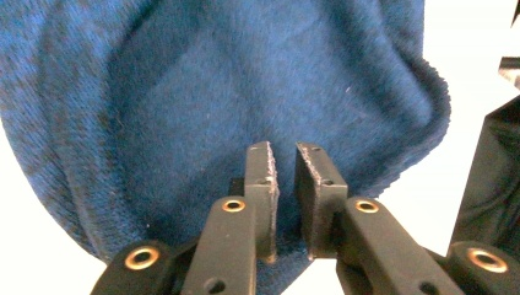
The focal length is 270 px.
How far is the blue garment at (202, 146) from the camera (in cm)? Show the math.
Real span ≈ 18.5 cm
Edge pixels: (12, 146), (433, 146)
Span in the image = 433 - 12 = 421 px
Depth = focal length * real span / span in the image = 270 * 18.5 / 421 = 11.9 cm
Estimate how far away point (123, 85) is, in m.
0.121
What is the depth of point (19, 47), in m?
0.099
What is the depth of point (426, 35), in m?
0.175
